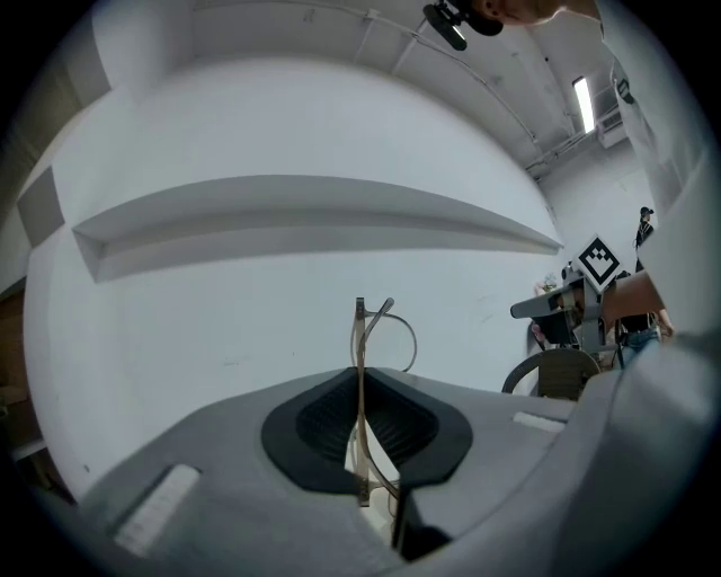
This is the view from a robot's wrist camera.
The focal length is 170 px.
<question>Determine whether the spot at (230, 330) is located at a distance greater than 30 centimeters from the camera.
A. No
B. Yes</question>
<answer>B.</answer>
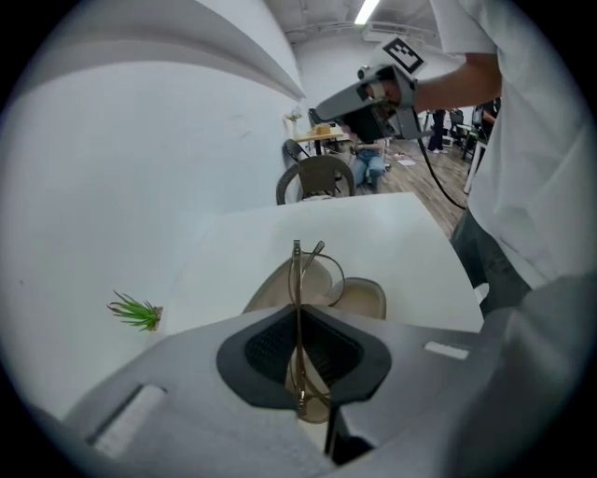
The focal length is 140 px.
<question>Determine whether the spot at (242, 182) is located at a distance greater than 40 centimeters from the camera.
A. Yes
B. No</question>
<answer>A.</answer>
